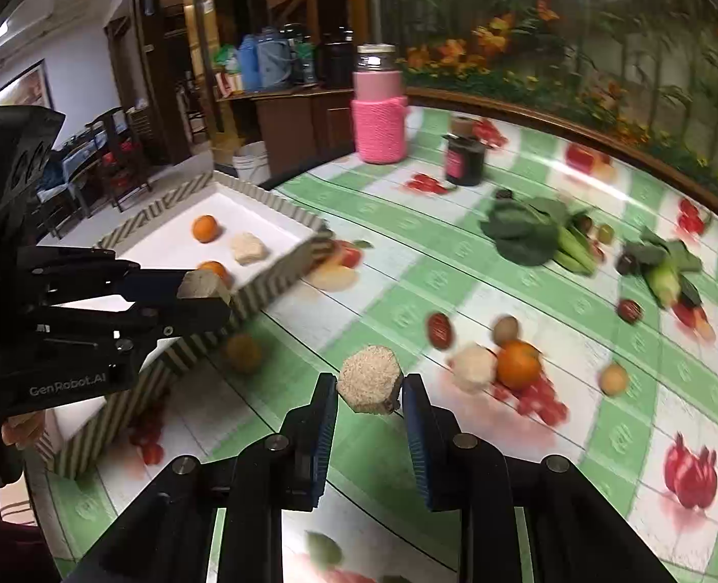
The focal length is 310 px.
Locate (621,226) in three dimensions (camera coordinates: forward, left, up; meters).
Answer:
(0.318, -0.366, 0.096)

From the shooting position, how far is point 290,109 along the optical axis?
1.31 meters

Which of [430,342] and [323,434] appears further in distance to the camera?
[430,342]

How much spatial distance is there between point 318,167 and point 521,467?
46.2 cm

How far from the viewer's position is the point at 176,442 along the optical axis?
16.9cm

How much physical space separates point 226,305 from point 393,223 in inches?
8.64

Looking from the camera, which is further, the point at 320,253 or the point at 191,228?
the point at 191,228

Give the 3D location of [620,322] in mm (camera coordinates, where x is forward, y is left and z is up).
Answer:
(211, -237, -26)

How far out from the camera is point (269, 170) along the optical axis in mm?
1723

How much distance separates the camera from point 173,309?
0.13 m

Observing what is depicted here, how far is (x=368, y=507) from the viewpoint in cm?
14.2

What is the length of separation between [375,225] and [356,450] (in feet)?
0.75

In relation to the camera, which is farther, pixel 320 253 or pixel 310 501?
pixel 320 253

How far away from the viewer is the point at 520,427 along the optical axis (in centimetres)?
16.6

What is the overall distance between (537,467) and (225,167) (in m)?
2.51

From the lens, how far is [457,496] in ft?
0.19

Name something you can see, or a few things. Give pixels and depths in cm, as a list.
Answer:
- red date (438, 331): 21.0 cm
- beige chunk (472, 368): 18.4 cm
- tray (278, 277): 25.1 cm

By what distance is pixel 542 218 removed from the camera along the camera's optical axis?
272 mm
